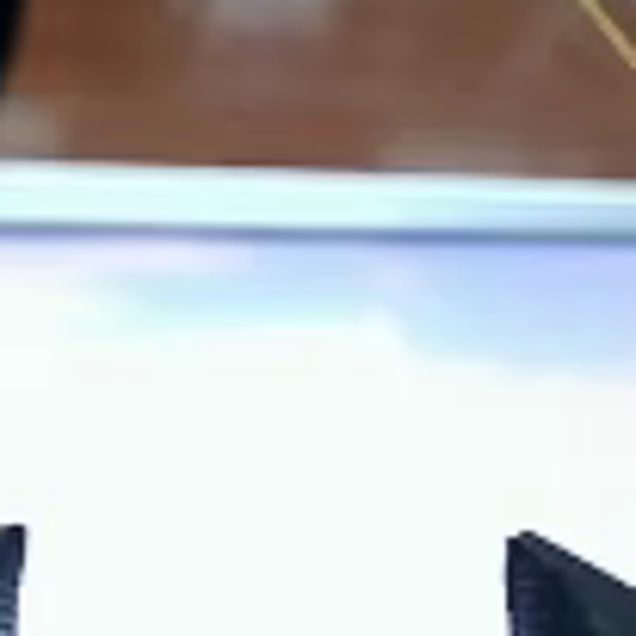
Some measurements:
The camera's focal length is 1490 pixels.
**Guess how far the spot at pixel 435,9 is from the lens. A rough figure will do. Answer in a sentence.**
From where the picture was taken, the spot at pixel 435,9 is about 333 centimetres away.

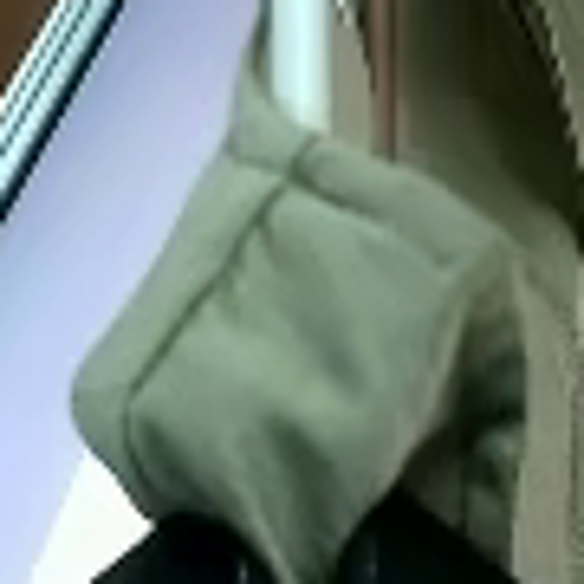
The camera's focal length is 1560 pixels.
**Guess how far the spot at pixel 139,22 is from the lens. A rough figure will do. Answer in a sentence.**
From where the picture was taken, the spot at pixel 139,22 is about 118 centimetres away.

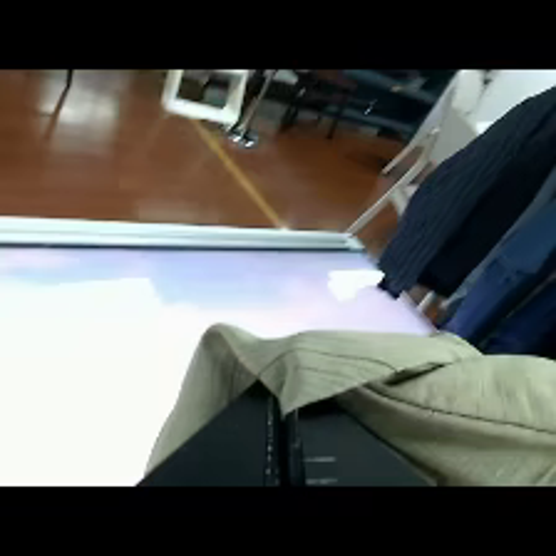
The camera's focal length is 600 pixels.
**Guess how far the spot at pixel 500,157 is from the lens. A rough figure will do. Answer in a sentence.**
From where the picture was taken, the spot at pixel 500,157 is about 120 centimetres away.

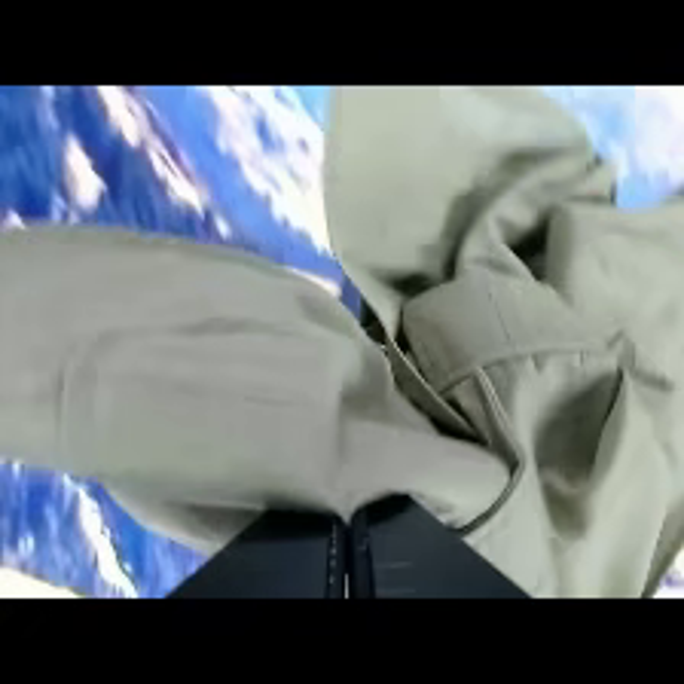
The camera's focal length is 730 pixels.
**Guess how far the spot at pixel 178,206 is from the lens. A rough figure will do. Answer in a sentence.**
From where the picture was taken, the spot at pixel 178,206 is about 31 centimetres away.

